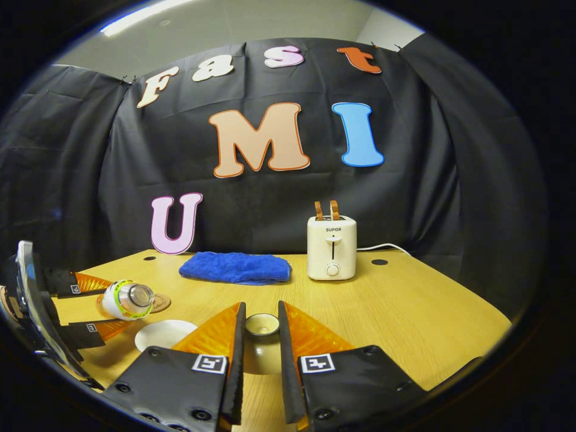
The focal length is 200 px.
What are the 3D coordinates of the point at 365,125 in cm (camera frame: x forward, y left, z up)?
(63.6, -31.7, 40.7)

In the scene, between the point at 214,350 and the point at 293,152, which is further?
the point at 293,152

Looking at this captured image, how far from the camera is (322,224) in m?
0.46

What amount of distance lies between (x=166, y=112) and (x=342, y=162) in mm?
951

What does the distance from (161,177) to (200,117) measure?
0.39 m

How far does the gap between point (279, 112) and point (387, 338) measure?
2.854 ft

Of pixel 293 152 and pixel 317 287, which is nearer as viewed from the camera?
pixel 317 287

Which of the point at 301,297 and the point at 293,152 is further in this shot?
the point at 293,152

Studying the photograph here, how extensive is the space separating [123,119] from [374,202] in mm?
1518

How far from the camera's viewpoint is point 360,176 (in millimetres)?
683

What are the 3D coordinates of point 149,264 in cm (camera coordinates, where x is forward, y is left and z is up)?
(59.6, 55.4, -22.0)

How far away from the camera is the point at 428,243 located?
605 millimetres

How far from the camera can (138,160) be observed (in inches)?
30.50

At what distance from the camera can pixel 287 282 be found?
0.48 metres

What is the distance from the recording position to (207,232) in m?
0.80

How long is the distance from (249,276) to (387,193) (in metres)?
0.59

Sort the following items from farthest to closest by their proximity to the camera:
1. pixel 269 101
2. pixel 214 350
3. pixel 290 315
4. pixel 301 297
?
pixel 269 101 → pixel 301 297 → pixel 290 315 → pixel 214 350

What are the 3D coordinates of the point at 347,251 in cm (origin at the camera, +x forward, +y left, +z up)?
(44.9, -14.8, -9.8)

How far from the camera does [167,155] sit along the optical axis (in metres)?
0.77

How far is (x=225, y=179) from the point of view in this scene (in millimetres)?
759

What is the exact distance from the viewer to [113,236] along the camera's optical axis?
0.79 meters

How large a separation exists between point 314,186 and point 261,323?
659 millimetres

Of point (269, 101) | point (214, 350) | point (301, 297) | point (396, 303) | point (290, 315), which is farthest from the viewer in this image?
point (269, 101)
